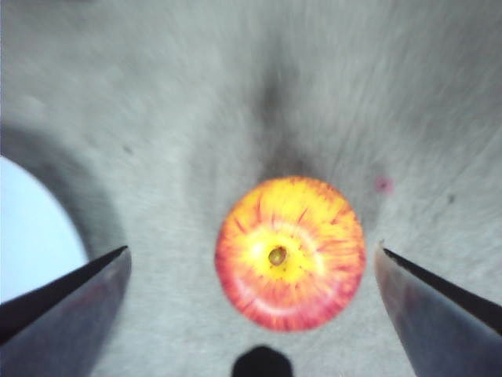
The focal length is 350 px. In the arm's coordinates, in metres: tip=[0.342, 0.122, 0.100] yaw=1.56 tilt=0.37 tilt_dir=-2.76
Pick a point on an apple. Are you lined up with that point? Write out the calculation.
Apple: at (290, 257)
Spot straight below the gripper: (264, 243)
Gap right in the image: about 0.011 m
Gap up in the image: about -0.007 m
Image right, in the arm's axes = (cos(yaw), sin(yaw)) = (cos(1.56), sin(1.56)) = (0.011, 1.000)
Image up, in the arm's axes = (-sin(yaw), cos(yaw)) = (-1.000, 0.011)
Move = gap right * image right + gap up * image up = 0.011 * (0.011, 1.000) + (-0.007) * (-1.000, 0.011) = (0.007, 0.011) m
New position = tip + move = (0.342, 0.122) + (0.007, 0.011) = (0.349, 0.133) m
Length of the move = sqrt(0.007^2 + 0.011^2) = 0.013 m
Lined up (within 0.02 m)? 0.013 < 0.02, so yes
